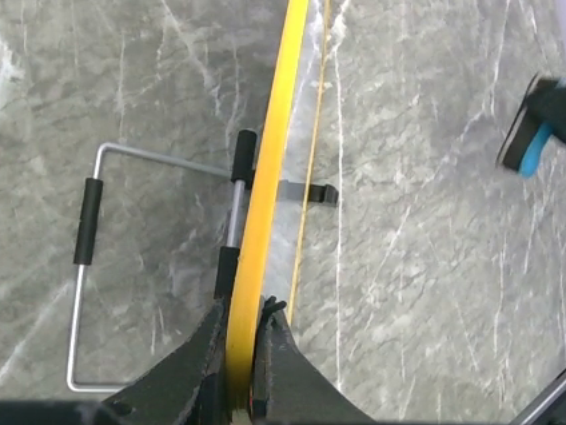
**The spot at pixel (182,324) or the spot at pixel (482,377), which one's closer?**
The spot at pixel (182,324).

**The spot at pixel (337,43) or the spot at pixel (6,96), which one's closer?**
The spot at pixel (6,96).

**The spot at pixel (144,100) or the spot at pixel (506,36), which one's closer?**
The spot at pixel (144,100).

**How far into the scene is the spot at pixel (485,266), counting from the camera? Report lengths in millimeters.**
542 mm.

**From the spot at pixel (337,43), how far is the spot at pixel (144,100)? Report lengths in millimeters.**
182 mm.

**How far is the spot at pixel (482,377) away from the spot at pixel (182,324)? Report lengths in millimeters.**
340 mm.

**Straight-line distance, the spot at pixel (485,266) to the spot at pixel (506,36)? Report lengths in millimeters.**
256 mm.

